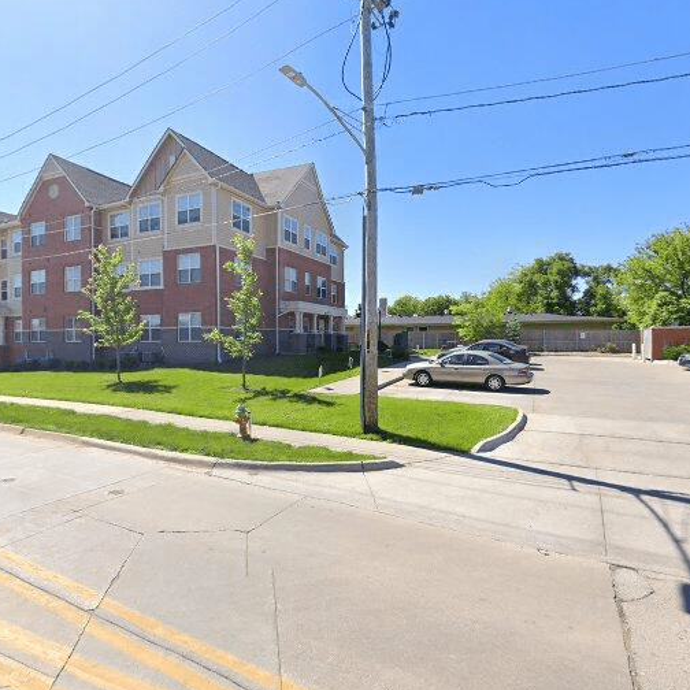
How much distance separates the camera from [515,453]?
9117 mm

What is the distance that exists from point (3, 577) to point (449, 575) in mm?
4137

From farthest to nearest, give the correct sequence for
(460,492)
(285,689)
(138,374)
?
1. (138,374)
2. (460,492)
3. (285,689)

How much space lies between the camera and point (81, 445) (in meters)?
9.58

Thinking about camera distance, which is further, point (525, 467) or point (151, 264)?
point (151, 264)

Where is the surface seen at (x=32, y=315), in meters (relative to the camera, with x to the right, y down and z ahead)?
(-20.87, -1.99, 30.57)

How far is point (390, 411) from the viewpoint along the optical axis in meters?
12.8

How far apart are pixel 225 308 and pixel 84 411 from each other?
12.4m

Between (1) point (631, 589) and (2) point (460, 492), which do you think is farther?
(2) point (460, 492)

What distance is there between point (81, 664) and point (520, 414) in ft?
37.9

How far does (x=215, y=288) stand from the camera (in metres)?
24.6

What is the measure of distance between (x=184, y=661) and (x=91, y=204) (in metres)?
30.4

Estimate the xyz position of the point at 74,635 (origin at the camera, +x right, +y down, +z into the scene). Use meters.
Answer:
(-1.99, 2.13, 3.38)

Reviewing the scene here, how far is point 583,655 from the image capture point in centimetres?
327

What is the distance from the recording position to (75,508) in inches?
235

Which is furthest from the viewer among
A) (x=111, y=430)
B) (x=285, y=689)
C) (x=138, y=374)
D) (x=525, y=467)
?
(x=138, y=374)

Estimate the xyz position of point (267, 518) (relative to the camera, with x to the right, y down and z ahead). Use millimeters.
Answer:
(-965, 2144, 5737)

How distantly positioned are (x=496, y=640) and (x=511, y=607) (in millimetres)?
539

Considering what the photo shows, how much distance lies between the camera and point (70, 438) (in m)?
9.89

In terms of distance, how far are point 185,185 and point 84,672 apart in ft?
84.8

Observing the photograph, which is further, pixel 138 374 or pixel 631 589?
pixel 138 374

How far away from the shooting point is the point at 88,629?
11.3 feet

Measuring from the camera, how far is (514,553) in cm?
495
